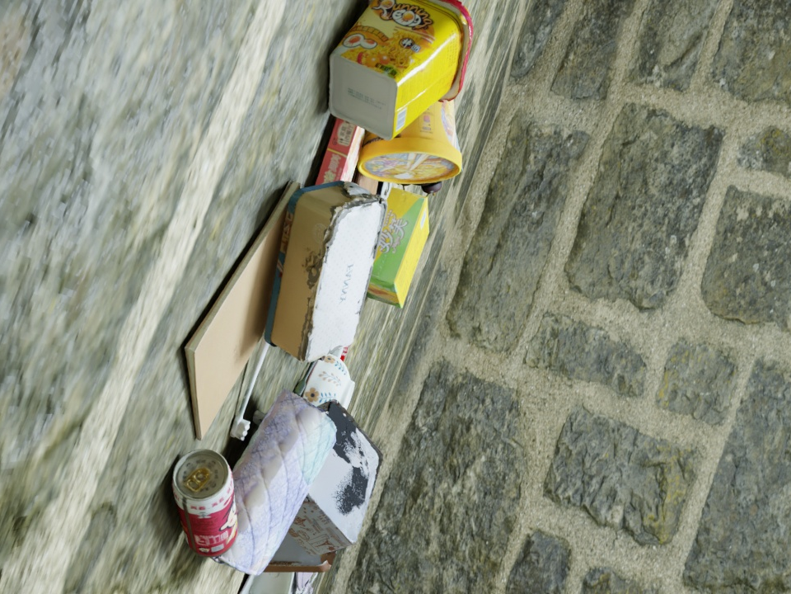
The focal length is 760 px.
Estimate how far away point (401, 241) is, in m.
1.25
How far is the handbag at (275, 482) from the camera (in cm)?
84.8
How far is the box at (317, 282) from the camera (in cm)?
73.2
